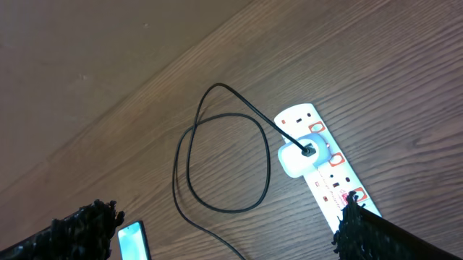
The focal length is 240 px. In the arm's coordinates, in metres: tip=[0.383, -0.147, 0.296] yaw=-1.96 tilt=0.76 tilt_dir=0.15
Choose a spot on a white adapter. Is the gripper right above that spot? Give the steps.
White adapter: pixel (296, 157)
Spot straight below the gripper: (314, 189)
Error right in the image ≈ -0.016 m
Error up in the image ≈ 0.045 m
Image right, in the arm's axes = (cos(yaw), sin(yaw)) = (cos(-1.96), sin(-1.96)) = (-0.379, -0.925)
Image up, in the arm's axes = (-sin(yaw), cos(yaw)) = (0.925, -0.379)
Move = error right × image right + error up × image up = -0.016 × (-0.379, -0.925) + 0.045 × (0.925, -0.379) = (0.048, -0.002) m
New position = tip + move = (0.383, -0.147) + (0.048, -0.002) = (0.431, -0.149) m
Length of the move = √(0.048² + (-0.002)²) = 0.048 m
Lined up (within 0.02 m)? 0.048 ≥ 0.02, so no
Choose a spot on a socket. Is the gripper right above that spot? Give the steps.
Socket: pixel (329, 170)
Spot straight below the gripper: (314, 189)
Error right in the image ≈ 0.023 m
Error up in the image ≈ 0.028 m
Image right, in the arm's axes = (cos(yaw), sin(yaw)) = (cos(-1.96), sin(-1.96)) = (-0.379, -0.925)
Image up, in the arm's axes = (-sin(yaw), cos(yaw)) = (0.925, -0.379)
Move = error right × image right + error up × image up = 0.023 × (-0.379, -0.925) + 0.028 × (0.925, -0.379) = (0.017, -0.032) m
New position = tip + move = (0.383, -0.147) + (0.017, -0.032) = (0.400, -0.179) m
Length of the move = √(0.017² + (-0.032)²) = 0.036 m
Lined up (within 0.02 m)? 0.036 ≥ 0.02, so no
